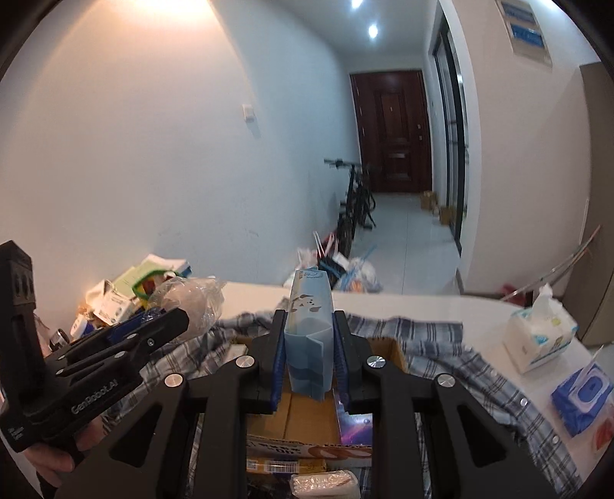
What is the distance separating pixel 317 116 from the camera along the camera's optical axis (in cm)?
197.9

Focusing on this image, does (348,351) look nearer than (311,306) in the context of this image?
Yes

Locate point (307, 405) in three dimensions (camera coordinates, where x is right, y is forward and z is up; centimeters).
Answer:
(0.1, 26.9, -19.9)

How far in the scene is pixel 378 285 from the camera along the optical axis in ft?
5.280

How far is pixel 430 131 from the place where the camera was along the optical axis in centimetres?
298.7

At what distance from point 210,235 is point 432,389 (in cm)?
107.2

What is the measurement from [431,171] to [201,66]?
3636mm

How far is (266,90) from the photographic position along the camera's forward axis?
1.239 metres

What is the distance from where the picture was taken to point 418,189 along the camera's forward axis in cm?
353.7

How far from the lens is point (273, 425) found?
24.6 cm

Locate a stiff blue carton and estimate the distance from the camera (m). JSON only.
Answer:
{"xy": [309, 338], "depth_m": 0.094}

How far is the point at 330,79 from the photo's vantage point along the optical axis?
225.1 centimetres

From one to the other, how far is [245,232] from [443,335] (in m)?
1.100

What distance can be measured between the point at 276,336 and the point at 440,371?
29.7 centimetres

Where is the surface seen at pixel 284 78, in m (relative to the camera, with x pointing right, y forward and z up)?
(-0.162, 1.396, 1.336)

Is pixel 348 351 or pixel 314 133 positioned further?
pixel 314 133

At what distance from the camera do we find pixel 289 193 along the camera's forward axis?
1.647m

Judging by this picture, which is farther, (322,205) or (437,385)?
(322,205)
